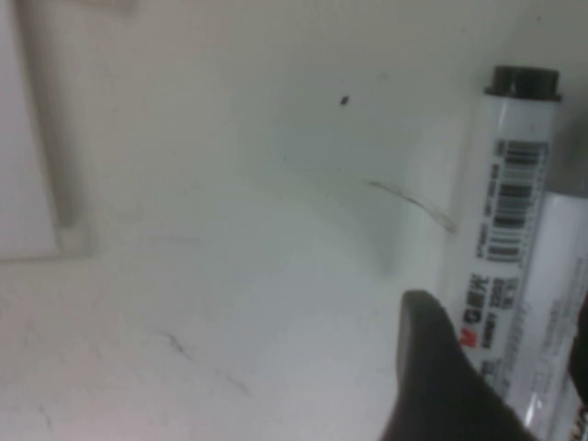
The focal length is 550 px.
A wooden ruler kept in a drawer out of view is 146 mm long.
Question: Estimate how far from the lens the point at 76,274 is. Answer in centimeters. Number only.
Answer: 12.9

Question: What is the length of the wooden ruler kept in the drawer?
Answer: 146 mm

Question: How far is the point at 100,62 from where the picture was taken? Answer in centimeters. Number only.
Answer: 11.5

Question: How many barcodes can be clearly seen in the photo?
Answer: There is one barcode.

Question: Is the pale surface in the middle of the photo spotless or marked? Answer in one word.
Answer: Marked

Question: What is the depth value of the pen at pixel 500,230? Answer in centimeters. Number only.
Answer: 11.5

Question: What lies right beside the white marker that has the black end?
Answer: Another white marker-like cylinder

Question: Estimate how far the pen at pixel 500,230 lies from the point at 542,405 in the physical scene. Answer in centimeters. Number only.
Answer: 4.1

